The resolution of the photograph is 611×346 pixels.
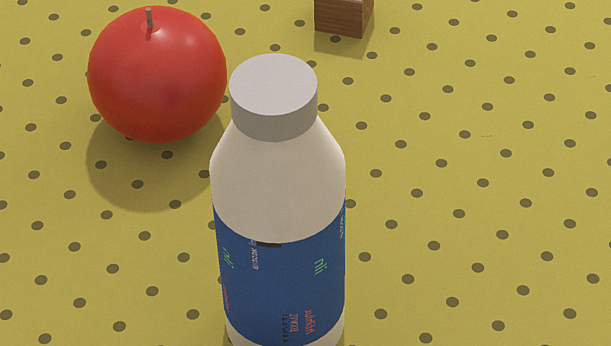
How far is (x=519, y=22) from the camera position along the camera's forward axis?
2.168ft

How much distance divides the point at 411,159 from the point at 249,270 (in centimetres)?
14.4

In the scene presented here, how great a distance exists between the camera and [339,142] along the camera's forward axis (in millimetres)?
608

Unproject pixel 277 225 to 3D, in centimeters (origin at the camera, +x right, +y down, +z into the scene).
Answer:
(-1.0, 1.9, 45.7)

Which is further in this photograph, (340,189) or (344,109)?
(344,109)

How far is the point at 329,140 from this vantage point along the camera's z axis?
0.46 meters

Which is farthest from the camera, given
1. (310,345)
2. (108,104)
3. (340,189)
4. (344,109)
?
(344,109)

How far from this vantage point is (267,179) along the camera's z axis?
44.8 cm

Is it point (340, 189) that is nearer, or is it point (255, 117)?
point (255, 117)

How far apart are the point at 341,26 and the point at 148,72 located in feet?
0.41

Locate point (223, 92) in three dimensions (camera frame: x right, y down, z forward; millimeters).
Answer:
(-38, -37, 593)

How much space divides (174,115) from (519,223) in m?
0.16

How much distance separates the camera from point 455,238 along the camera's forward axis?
0.57 meters

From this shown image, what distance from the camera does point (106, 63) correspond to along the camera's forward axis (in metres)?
0.57

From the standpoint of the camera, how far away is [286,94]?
43.6cm

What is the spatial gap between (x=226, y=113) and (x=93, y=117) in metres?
0.06

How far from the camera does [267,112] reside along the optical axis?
1.412ft
